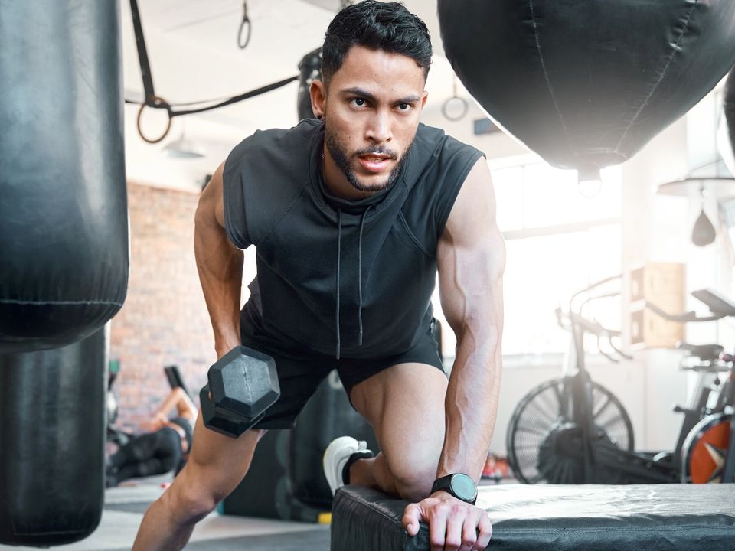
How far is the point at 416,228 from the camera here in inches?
68.1

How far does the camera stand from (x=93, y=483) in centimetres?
276

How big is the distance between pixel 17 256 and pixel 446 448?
76cm

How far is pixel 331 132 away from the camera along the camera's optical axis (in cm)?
158

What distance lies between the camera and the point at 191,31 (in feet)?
22.1

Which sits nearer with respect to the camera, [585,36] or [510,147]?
[585,36]

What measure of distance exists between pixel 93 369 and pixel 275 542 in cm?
140

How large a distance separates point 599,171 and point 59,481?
1.70m

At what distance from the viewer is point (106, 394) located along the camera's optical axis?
2.89m

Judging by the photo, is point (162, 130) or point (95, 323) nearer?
point (95, 323)

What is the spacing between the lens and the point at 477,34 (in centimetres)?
162

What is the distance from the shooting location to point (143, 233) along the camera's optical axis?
32.9 feet

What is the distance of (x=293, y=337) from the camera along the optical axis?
1973mm

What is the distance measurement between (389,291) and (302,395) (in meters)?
0.40

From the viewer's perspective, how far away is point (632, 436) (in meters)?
6.15

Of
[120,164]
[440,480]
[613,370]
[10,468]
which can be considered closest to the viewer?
[440,480]

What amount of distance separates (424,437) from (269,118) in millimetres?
6756

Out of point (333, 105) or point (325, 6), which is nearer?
point (333, 105)

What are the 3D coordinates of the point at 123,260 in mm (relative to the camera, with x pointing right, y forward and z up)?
(-445, 1775, 27)

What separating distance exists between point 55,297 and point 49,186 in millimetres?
185

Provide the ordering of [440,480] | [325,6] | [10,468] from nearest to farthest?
[440,480] → [10,468] → [325,6]

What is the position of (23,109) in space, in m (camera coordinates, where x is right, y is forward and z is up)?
(-0.57, 1.60, 0.27)

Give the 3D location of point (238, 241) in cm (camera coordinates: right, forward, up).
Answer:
(-23, 176, 6)
